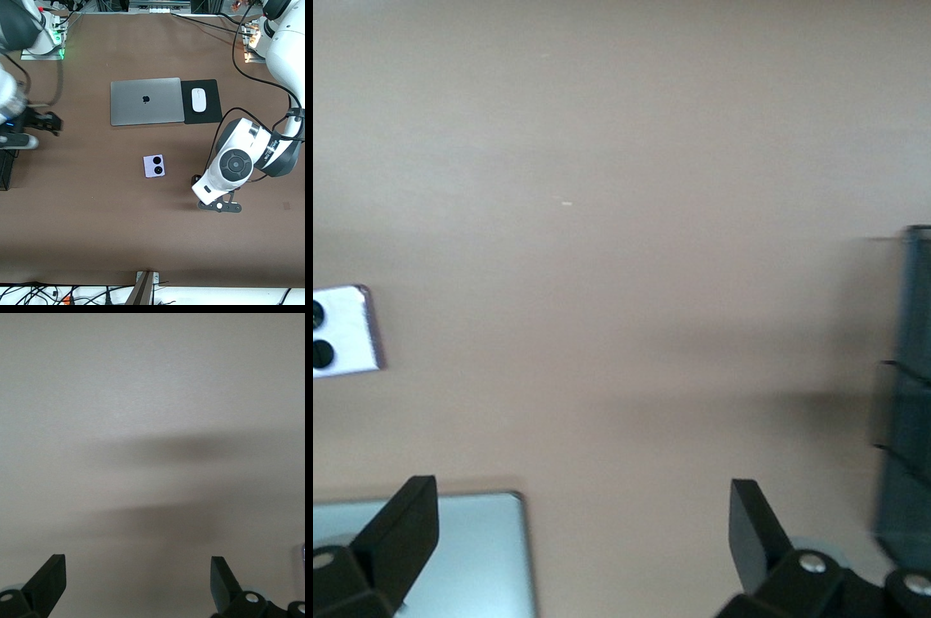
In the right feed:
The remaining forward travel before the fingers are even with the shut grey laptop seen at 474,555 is 33.8 cm.
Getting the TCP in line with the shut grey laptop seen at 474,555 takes 14.2 cm left and 24.1 cm down.
